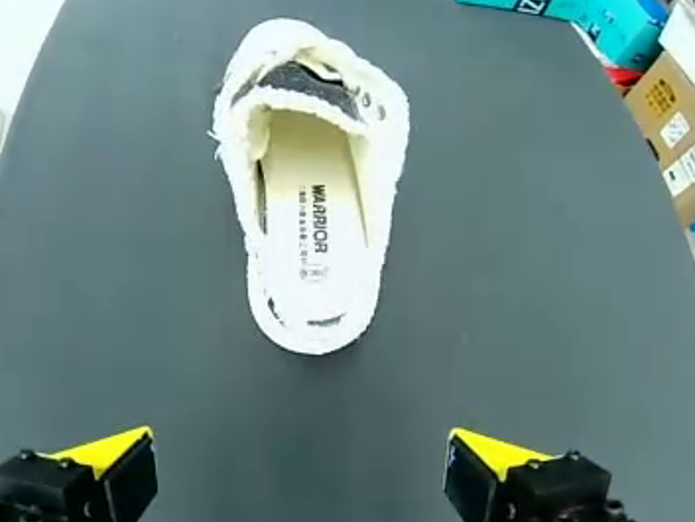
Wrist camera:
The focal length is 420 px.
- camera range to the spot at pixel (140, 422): 9 inches
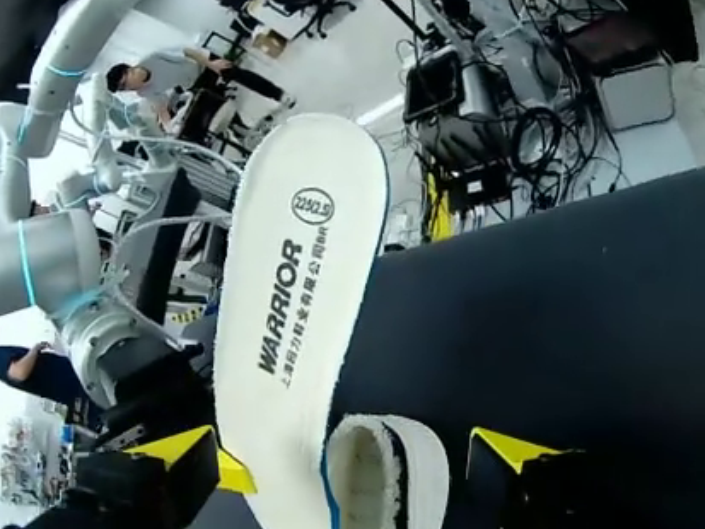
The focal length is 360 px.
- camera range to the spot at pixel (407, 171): 59 inches
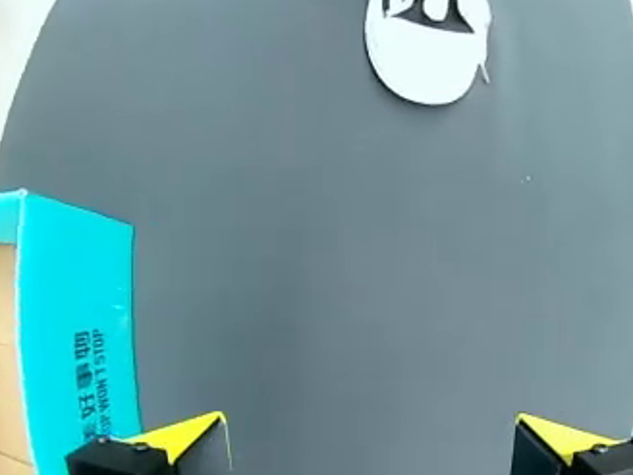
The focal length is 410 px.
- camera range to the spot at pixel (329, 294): 12 inches
